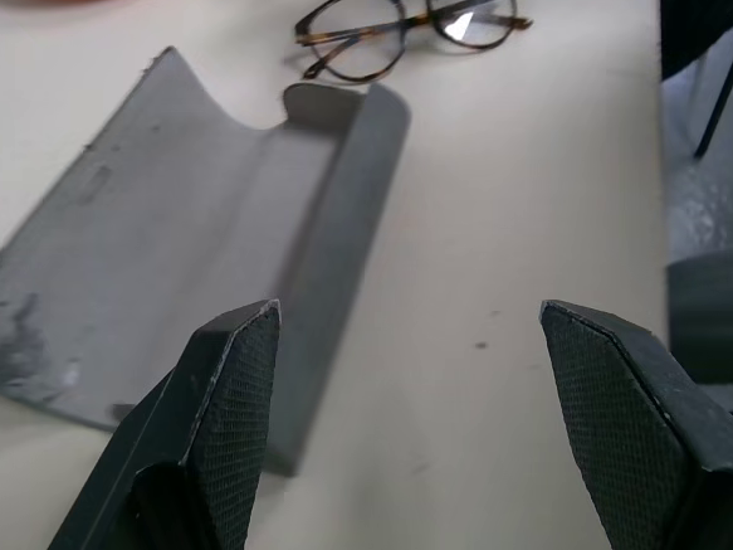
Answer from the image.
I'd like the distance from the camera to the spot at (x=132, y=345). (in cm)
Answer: It's 18.0 centimetres away.
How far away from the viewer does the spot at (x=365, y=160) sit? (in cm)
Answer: Its depth is about 19.8 centimetres.
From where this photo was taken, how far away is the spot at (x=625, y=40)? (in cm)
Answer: 26.5 centimetres or so.
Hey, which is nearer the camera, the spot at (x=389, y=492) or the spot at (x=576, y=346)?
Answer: The spot at (x=576, y=346) is closest.
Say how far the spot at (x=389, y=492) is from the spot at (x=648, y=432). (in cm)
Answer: Roughly 9.6 centimetres in a straight line.
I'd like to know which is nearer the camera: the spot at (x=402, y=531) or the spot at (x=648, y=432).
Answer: The nearer one is the spot at (x=648, y=432).
